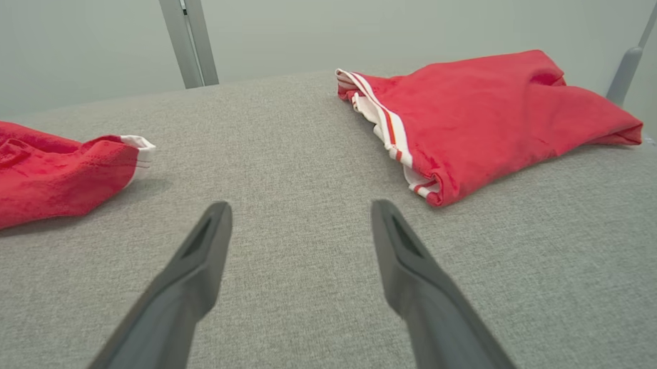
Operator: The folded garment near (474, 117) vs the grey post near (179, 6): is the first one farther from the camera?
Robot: No
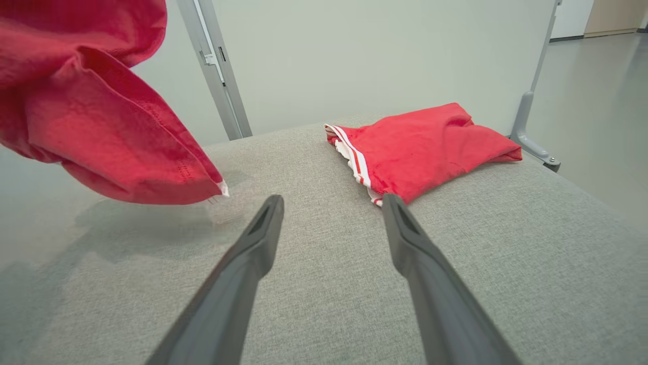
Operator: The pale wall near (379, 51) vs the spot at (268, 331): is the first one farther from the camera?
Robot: Yes
